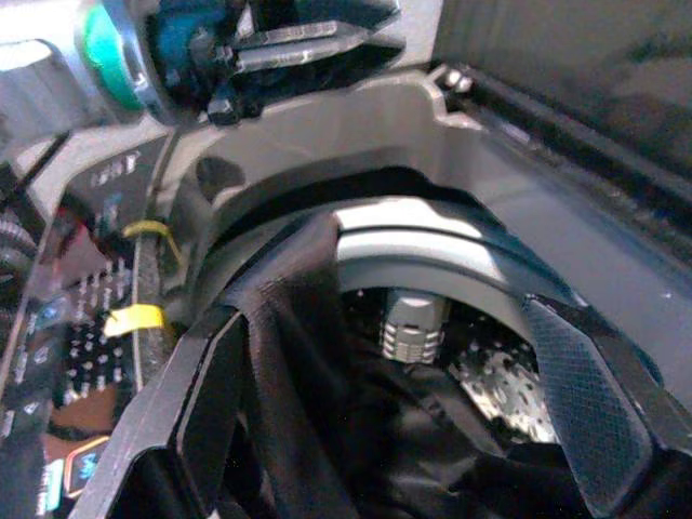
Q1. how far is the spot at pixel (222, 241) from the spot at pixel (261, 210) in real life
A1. 50 millimetres

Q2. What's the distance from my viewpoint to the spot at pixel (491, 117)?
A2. 389 millimetres

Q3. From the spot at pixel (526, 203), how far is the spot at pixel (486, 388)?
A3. 331 millimetres

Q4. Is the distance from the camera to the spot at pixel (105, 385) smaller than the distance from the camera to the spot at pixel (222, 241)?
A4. Yes

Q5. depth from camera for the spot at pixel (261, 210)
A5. 446 millimetres

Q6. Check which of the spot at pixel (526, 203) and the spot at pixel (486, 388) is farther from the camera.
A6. The spot at pixel (486, 388)

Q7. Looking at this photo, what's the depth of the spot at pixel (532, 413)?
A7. 558 millimetres

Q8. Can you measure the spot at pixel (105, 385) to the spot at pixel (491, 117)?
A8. 355 millimetres

